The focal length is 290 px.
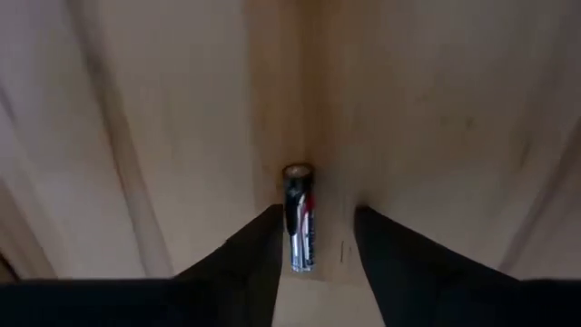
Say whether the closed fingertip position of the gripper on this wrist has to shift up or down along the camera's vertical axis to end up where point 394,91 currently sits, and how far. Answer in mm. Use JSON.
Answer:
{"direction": "up", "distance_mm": 39}

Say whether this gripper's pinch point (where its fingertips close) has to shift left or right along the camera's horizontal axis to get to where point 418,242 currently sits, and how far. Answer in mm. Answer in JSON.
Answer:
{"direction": "right", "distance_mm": 22}

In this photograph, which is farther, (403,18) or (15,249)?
(15,249)

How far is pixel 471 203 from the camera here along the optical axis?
0.091 metres

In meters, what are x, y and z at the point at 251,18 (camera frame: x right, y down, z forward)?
(-0.010, -0.037, 0.073)

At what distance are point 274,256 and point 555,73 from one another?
8.4cm

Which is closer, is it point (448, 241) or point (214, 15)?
point (214, 15)

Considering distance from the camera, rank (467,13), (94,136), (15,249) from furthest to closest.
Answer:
(15,249) > (94,136) > (467,13)

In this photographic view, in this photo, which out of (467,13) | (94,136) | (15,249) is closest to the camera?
(467,13)

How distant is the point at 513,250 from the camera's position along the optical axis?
3.84 inches

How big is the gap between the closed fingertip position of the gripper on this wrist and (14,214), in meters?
0.130

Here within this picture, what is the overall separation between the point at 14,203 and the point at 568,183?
198 millimetres

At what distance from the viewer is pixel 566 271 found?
0.099 metres

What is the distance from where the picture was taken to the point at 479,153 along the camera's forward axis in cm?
8.2

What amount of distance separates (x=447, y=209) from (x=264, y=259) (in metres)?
0.061

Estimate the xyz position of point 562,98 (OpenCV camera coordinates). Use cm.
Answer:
(6.6, -1.7, 7.2)

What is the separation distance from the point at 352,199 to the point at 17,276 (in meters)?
0.177

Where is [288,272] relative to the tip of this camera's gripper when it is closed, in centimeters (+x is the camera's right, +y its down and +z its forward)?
(-1.2, 2.1, 0.0)

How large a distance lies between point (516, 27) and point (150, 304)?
88 mm

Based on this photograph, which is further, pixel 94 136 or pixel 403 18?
pixel 94 136

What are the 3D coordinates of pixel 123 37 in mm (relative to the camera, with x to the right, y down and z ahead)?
(-46, -35, 80)

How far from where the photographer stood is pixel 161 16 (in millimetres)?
76

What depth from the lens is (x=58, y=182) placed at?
0.326ft

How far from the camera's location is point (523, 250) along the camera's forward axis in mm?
97

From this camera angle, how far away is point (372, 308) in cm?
12.2

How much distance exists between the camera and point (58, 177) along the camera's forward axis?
0.098m
